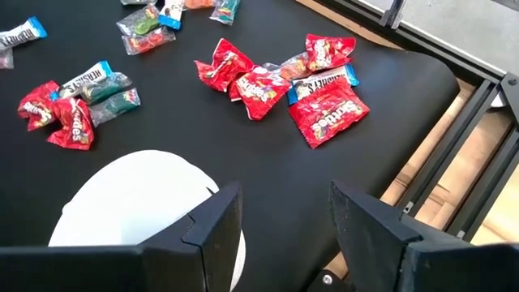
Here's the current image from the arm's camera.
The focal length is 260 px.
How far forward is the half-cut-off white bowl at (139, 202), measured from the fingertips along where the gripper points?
130 mm
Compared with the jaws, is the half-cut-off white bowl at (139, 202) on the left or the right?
left
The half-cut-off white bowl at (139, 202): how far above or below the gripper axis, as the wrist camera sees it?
down 91 mm
